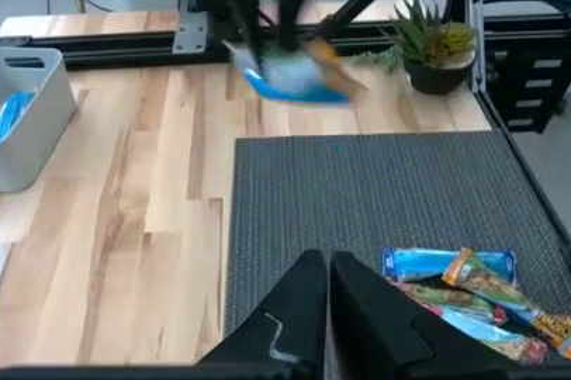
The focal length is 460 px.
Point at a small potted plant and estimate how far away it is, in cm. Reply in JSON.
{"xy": [432, 42], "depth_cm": 61.5}
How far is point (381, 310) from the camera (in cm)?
7.4
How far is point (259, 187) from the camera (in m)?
0.549
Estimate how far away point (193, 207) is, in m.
0.530
